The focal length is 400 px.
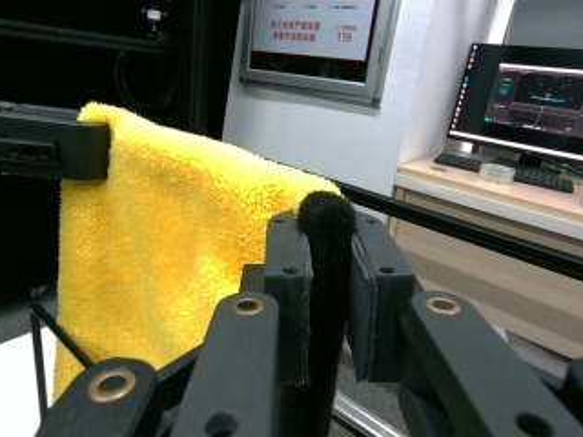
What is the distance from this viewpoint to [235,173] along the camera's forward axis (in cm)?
13.2

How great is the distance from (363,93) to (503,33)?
0.753 m

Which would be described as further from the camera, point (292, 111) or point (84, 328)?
point (292, 111)

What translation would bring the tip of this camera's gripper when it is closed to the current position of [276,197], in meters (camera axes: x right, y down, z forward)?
(-0.013, -0.013, 0.016)

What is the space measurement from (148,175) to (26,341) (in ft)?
1.692

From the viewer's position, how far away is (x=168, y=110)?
150.6 centimetres

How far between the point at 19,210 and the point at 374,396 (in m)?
1.419

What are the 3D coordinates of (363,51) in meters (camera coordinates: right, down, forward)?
(0.234, -0.541, 1.284)

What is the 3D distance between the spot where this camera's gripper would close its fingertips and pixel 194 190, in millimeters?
61

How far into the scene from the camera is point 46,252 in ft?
5.076

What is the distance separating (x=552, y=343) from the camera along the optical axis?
116.0 centimetres

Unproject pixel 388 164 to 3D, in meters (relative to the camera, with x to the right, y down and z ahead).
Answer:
(0.326, -0.180, 1.329)

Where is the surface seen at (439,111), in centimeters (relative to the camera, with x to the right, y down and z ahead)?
(54.7, -39.3, 146.1)

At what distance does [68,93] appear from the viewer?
1255 mm

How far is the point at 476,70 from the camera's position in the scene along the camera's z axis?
147.9 centimetres

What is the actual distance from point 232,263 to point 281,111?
148.8cm

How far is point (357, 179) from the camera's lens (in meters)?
1.410

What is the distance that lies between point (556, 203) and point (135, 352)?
123.4 centimetres

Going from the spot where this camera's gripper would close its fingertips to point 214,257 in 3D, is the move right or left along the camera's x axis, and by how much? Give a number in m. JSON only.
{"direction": "left", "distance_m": 0.037}

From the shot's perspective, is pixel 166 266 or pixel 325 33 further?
pixel 325 33

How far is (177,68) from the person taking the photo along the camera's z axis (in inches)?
56.38

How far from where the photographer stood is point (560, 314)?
1.132m

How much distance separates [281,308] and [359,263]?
22 mm

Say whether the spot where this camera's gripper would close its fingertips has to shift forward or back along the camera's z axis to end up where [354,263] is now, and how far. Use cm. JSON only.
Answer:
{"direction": "back", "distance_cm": 2.2}

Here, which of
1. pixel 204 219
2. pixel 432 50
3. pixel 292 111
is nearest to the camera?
pixel 204 219

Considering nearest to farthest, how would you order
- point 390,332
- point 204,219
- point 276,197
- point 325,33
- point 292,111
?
point 390,332
point 276,197
point 204,219
point 325,33
point 292,111

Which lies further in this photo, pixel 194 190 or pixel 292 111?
pixel 292 111
